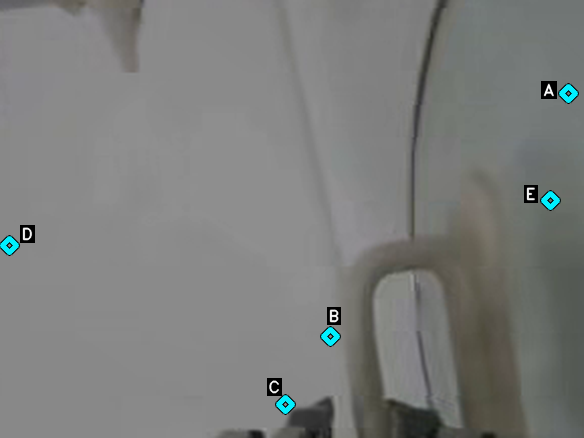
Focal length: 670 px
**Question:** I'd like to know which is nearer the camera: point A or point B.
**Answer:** point A

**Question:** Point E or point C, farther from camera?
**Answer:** point C

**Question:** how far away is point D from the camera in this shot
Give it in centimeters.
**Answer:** 57.7 centimetres

